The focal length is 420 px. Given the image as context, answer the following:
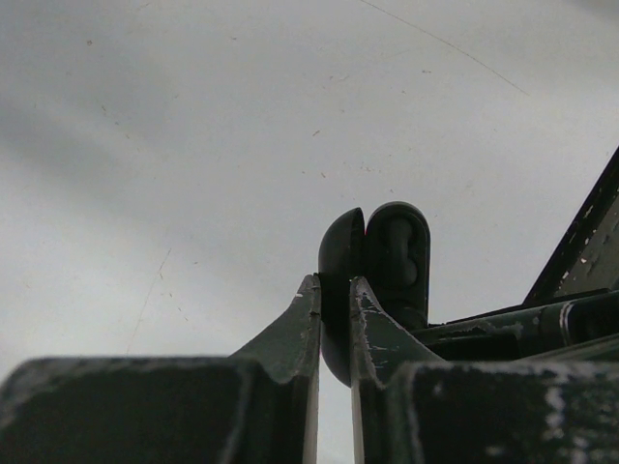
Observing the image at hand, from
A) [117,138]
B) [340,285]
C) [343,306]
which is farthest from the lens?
[117,138]

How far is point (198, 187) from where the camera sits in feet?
1.263

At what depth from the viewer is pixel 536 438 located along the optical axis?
0.029m

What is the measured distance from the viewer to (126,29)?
1.230ft

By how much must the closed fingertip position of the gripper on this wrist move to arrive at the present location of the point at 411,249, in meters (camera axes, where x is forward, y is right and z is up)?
(0.000, 0.026, 0.013)

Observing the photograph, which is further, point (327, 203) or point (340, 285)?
point (327, 203)

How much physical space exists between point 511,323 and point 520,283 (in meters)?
0.328

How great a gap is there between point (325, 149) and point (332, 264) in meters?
0.247

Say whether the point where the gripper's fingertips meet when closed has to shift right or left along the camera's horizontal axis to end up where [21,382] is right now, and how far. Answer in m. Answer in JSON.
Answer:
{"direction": "left", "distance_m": 0.035}

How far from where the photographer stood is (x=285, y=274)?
387 mm

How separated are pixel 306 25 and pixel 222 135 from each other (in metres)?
0.120

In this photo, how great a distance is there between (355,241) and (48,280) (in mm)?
372

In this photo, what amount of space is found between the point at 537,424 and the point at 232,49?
390mm

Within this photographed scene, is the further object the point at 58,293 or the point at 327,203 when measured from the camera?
the point at 58,293

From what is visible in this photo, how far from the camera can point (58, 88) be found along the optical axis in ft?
1.266

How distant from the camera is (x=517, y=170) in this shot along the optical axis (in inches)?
14.16

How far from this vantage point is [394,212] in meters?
0.149

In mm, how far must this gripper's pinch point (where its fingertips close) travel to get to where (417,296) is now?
29

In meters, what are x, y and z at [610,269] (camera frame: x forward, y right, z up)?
(0.358, 0.276, -0.034)

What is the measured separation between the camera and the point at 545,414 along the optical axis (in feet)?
0.100

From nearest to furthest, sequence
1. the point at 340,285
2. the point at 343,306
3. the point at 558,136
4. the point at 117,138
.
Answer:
1. the point at 343,306
2. the point at 340,285
3. the point at 558,136
4. the point at 117,138

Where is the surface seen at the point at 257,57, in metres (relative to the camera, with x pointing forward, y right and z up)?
(0.368, -0.045, 0.153)

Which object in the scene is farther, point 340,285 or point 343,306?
point 340,285

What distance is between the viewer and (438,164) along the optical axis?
1.197 feet

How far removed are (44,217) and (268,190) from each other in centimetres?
20.8

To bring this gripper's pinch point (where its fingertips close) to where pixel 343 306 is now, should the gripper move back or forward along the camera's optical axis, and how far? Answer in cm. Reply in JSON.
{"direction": "back", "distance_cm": 3.7}

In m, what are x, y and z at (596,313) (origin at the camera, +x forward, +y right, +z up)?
(0.067, 0.049, -0.014)
